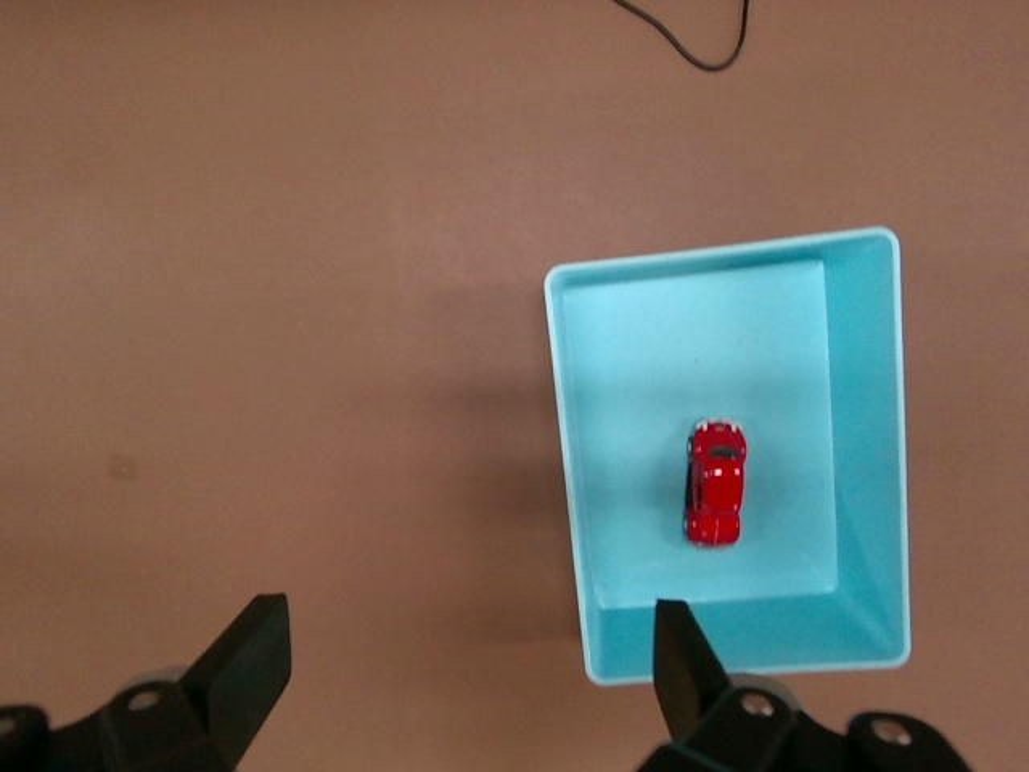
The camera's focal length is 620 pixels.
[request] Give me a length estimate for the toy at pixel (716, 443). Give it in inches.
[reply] 4.1 in
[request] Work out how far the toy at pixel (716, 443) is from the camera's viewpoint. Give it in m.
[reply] 0.512 m
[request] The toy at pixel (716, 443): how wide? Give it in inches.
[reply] 1.8 in
